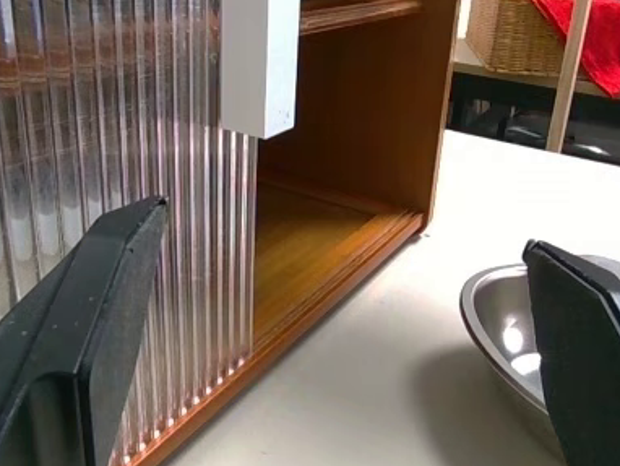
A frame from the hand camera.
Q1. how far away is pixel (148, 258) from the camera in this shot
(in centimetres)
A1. 9.6 centimeters

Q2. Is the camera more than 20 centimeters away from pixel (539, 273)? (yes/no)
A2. No

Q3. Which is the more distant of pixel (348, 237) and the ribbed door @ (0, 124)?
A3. Pixel (348, 237)

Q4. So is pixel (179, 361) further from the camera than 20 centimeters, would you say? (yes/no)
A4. Yes

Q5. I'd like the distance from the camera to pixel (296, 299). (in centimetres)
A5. 34.8 centimeters

